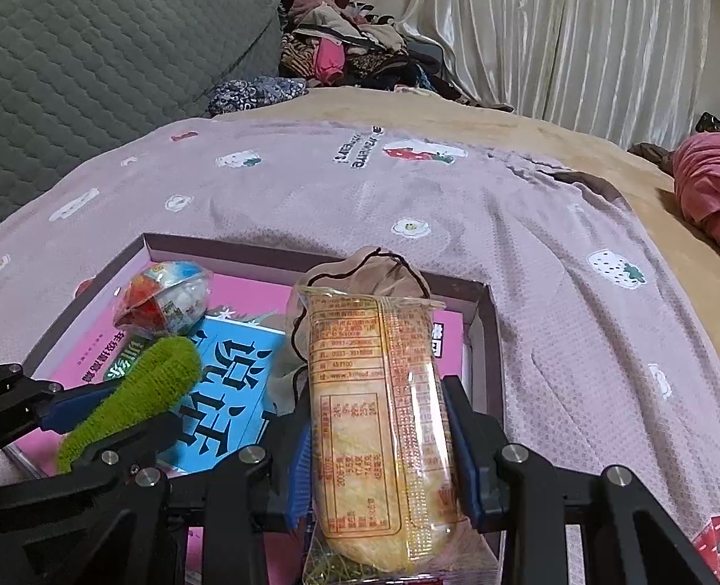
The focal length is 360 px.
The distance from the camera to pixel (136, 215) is 0.366 m.
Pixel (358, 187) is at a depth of 0.417 m.
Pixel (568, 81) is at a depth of 1.787 m.
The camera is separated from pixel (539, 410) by 0.190 m.
